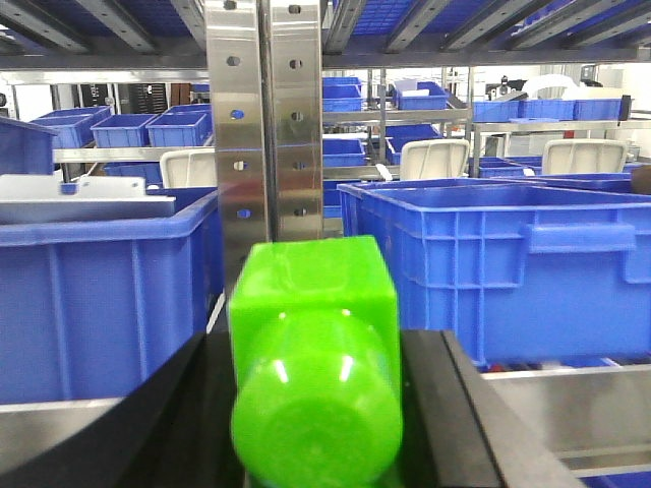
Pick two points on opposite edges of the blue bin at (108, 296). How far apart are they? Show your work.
Real span ≈ 15.5 cm
Edge pixels: (104, 221), (115, 395)
Span in pixels = √((115 − 104)² + (395 − 221)²) = 174 px
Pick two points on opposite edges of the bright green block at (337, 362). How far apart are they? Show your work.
Real span ≈ 2.9 cm
Edge pixels: (235, 365), (399, 361)
Span in pixels = √((399 − 235)² + (365 − 361)²) = 164 px
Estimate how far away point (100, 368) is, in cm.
41.7
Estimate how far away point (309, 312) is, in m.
0.09
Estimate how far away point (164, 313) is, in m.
0.41
